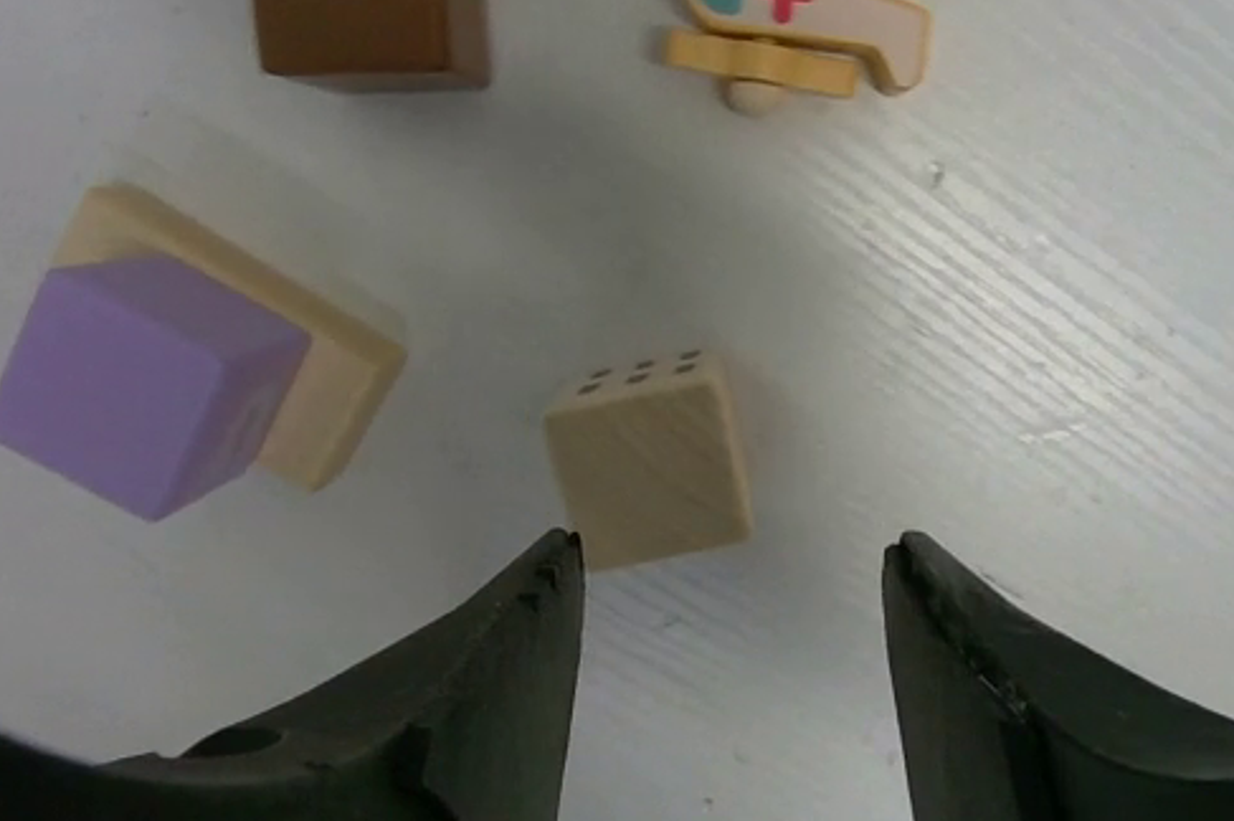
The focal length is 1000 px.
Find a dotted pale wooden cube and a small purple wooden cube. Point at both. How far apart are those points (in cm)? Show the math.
Dotted pale wooden cube: at (644, 447), depth ≈ 16.3 cm
Small purple wooden cube: at (143, 383), depth ≈ 14.6 cm
Gap across the image ≈ 7.3 cm
Depth gap = 16.3 - 14.6 = 1.7 cm
Total distance = √(gap across the image² + depth gap²) = √(7.3² + 1.7²) = 7.5 cm
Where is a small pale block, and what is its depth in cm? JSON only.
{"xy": [353, 366], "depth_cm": 17.8}
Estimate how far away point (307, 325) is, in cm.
17.7
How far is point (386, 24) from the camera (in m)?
0.149
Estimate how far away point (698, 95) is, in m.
0.179
